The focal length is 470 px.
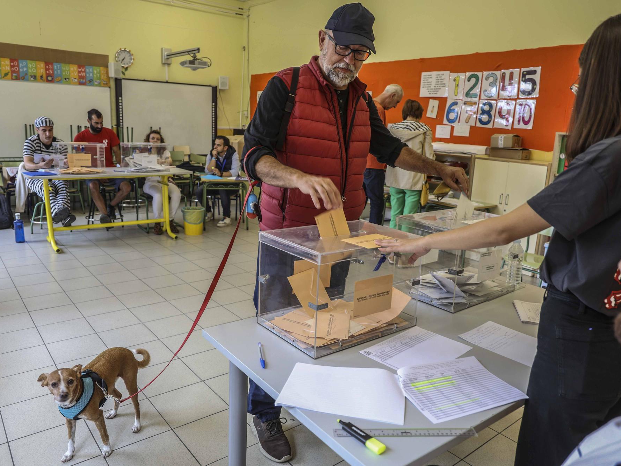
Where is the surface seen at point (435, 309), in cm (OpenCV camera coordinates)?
(44, 27, 168)

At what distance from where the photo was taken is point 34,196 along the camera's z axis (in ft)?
19.3

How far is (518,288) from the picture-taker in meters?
1.94

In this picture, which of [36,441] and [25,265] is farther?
[25,265]

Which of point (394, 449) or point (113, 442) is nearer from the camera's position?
point (394, 449)

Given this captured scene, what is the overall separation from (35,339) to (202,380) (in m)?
1.15

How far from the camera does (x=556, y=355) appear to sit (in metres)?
1.03

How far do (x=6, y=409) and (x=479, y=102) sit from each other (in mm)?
4931

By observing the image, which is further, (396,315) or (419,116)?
(419,116)

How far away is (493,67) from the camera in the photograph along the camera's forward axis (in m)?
4.95

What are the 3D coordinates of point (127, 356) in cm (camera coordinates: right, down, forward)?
(-80, 54, 206)

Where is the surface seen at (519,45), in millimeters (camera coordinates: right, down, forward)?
(2099, -1875, 4724)

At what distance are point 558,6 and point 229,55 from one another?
571 cm

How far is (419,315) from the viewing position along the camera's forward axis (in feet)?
5.29

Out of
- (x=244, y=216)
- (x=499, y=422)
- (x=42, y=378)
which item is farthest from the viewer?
(x=244, y=216)

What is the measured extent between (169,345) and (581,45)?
13.9ft

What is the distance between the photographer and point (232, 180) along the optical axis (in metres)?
5.67

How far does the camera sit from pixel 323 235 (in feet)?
4.58

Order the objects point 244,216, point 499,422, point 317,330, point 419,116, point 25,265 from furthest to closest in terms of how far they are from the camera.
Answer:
point 244,216, point 419,116, point 25,265, point 499,422, point 317,330

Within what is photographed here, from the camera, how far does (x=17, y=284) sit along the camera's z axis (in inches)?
147

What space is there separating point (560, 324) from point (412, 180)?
12.6 feet

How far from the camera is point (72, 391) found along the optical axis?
173 cm

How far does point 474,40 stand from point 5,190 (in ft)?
18.7
